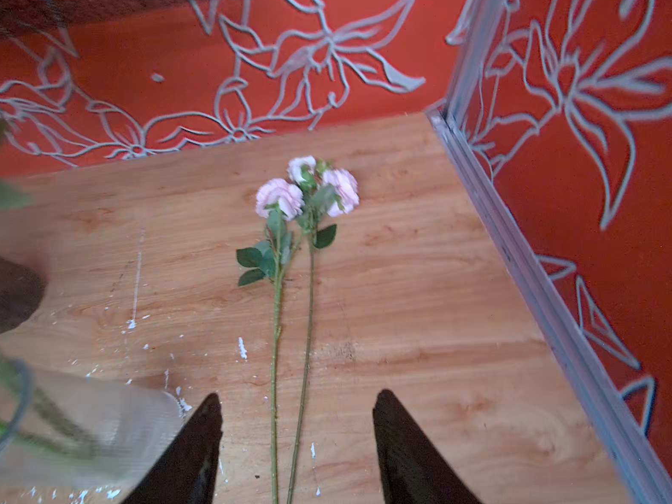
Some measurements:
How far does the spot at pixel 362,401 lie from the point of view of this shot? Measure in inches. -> 13.7 in.
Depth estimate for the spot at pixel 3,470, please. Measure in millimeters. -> 151 mm.
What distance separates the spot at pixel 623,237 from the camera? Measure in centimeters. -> 36.4 cm.
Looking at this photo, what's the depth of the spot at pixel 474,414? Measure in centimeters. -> 34.4 cm.
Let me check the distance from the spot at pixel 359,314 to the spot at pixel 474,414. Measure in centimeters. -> 15.9 cm.
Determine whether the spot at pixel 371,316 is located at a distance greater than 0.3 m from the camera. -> Yes.
